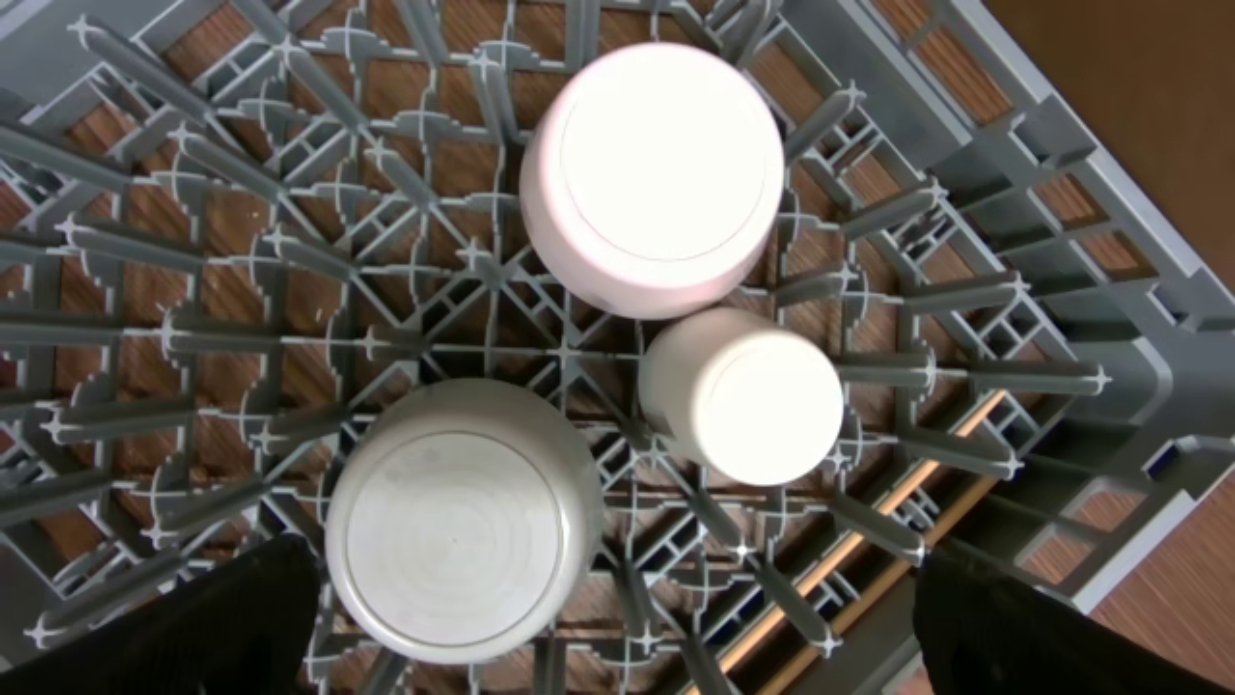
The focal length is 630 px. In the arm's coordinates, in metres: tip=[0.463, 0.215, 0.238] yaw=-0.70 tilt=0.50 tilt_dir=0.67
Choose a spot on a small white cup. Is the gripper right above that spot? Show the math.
Small white cup: pixel (740, 385)
Spot straight below the gripper: (572, 441)
Error right in the picture ≈ 0.058 m
Error up in the picture ≈ 0.026 m
Picture right, in the arm's axes = (cos(yaw), sin(yaw)) = (cos(-0.70), sin(-0.70)) = (0.765, -0.644)
Picture up, in the arm's axes = (-sin(yaw), cos(yaw)) = (0.644, 0.765)
Move = error right × picture right + error up × picture up = 0.058 × (0.765, -0.644) + 0.026 × (0.644, 0.765) = (0.061, -0.017) m
Target = tip + move = (0.463, 0.215) + (0.061, -0.017) = (0.524, 0.198) m
Distance to move = √(0.061² + (-0.017)²) = 0.063 m
Lined up (within 0.02 m)? 0.063 ≥ 0.02, so no
